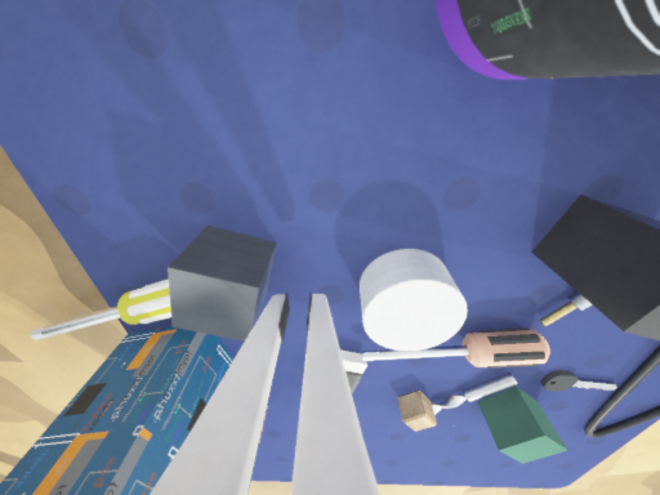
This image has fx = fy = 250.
Between pixel column 464, row 389 and the box at column 126, row 418, the nearer to the camera turns out to be the box at column 126, row 418.
The z-distance from the camera to pixel column 88, row 102 is 9.3 cm.
The screwdriver at column 484, row 349 and pixel column 464, row 389 sit about 6.8 cm from each other.
The range from the camera to the block at column 221, row 282 is 9.5 cm.
Measured from the camera, the screwdriver at column 484, row 349 is 13.8 cm away.
Comparing pixel column 516, row 485 with pixel column 468, row 139, the nearer to the camera is pixel column 468, row 139.
The real-world distance between the cylinder at column 410, row 300 and the box at column 126, row 418 is approximately 13.2 cm.
